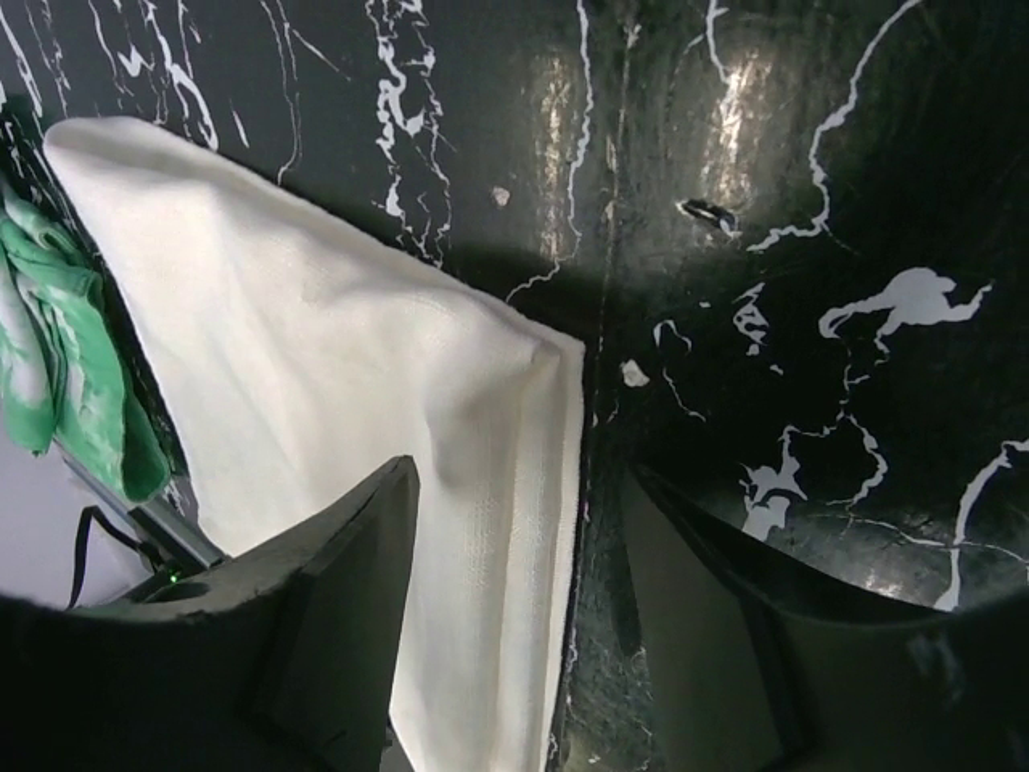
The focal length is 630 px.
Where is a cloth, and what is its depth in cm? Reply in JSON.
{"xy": [315, 354], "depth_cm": 18.5}
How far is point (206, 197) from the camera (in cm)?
19.1
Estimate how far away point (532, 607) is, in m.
0.188
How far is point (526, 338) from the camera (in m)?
0.134
